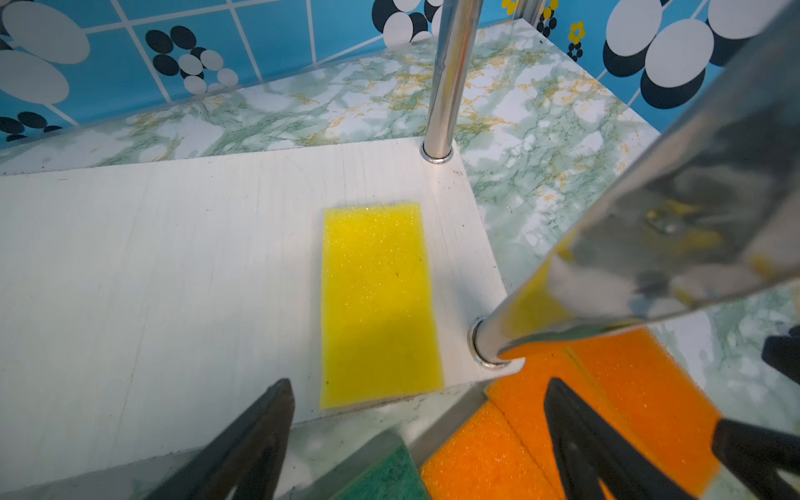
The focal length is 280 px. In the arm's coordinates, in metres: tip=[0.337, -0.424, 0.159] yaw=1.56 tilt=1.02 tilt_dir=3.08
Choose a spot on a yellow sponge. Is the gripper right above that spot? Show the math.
Yellow sponge: at (381, 361)
Spot straight below the gripper: (399, 407)
Offset right in the image ≈ -0.013 m
Offset up in the image ≈ 0.018 m
Image right, in the arm's axes = (cos(yaw), sin(yaw)) = (cos(1.56), sin(1.56)) = (0.011, 1.000)
Image up, in the arm's axes = (-sin(yaw), cos(yaw)) = (-1.000, 0.011)
Move = offset right × image right + offset up × image up = -0.013 × (0.011, 1.000) + 0.018 × (-1.000, 0.011) = (-0.018, -0.013) m
New position = tip + move = (0.337, -0.424) + (-0.018, -0.013) = (0.319, -0.437) m
Length of the move = √((-0.018)² + (-0.013)²) = 0.022 m
Lined up (within 0.02 m)? 0.022 ≥ 0.02, so no
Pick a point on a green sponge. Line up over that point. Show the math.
Green sponge: at (390, 480)
Spot straight below the gripper: (399, 407)
Offset right in the image ≈ -0.007 m
Offset up in the image ≈ -0.038 m
Image right, in the arm's axes = (cos(yaw), sin(yaw)) = (cos(1.56), sin(1.56)) = (0.011, 1.000)
Image up, in the arm's axes = (-sin(yaw), cos(yaw)) = (-1.000, 0.011)
Move = offset right × image right + offset up × image up = -0.007 × (0.011, 1.000) + (-0.038) × (-1.000, 0.011) = (0.038, -0.007) m
New position = tip + move = (0.337, -0.424) + (0.038, -0.007) = (0.375, -0.431) m
Length of the move = √(0.038² + (-0.007)²) = 0.039 m
Already lined up (within 0.02 m)? 0.039 ≥ 0.02, so no
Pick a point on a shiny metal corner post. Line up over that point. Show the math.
Shiny metal corner post: at (443, 103)
Spot straight below the gripper: (399, 407)
Offset right in the image ≈ 0.024 m
Offset up in the image ≈ 0.178 m
Image right, in the arm's axes = (cos(yaw), sin(yaw)) = (cos(1.56), sin(1.56)) = (0.011, 1.000)
Image up, in the arm's axes = (-sin(yaw), cos(yaw)) = (-1.000, 0.011)
Move = offset right × image right + offset up × image up = 0.024 × (0.011, 1.000) + 0.178 × (-1.000, 0.011) = (-0.178, 0.026) m
New position = tip + move = (0.337, -0.424) + (-0.178, 0.026) = (0.159, -0.398) m
Length of the move = √((-0.178)² + 0.026²) = 0.180 m
Already lined up (within 0.02 m)? 0.180 ≥ 0.02, so no
